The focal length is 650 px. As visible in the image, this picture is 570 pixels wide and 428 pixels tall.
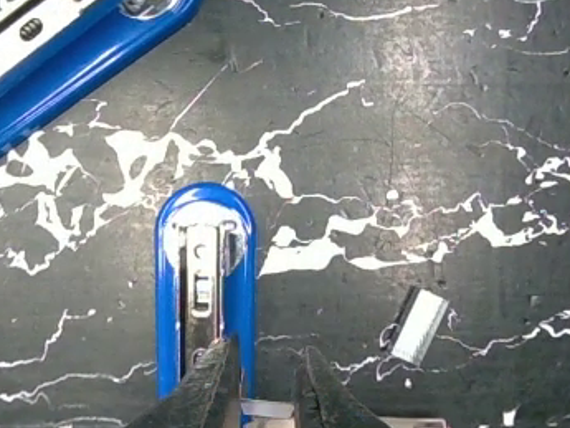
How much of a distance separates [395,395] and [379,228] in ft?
0.211

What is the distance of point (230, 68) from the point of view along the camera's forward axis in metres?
0.242

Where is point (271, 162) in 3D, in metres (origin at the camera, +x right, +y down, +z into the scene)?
(-0.005, -0.018, 0.243)

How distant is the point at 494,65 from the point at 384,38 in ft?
0.141

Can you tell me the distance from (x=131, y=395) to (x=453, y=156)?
0.494 ft

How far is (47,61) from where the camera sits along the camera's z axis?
0.229 m

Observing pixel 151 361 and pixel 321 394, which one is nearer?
pixel 321 394

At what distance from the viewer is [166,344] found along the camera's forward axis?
0.232m

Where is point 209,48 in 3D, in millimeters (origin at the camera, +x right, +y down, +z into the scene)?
(-28, -59, 242)

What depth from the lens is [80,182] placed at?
237 mm

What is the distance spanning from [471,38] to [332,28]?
0.052 m

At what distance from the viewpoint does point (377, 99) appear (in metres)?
0.246

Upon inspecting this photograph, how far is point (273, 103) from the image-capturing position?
9.57 inches

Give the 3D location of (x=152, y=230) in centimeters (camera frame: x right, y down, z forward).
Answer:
(-4.9, 0.6, 23.9)

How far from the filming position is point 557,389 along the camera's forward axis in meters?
0.248

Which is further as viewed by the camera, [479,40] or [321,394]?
[479,40]

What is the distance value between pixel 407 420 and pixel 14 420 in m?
0.149

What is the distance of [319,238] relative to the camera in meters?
0.243

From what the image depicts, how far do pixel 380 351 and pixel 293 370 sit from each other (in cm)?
3.4

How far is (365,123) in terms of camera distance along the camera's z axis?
24.5 cm

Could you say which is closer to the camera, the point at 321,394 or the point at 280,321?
the point at 321,394
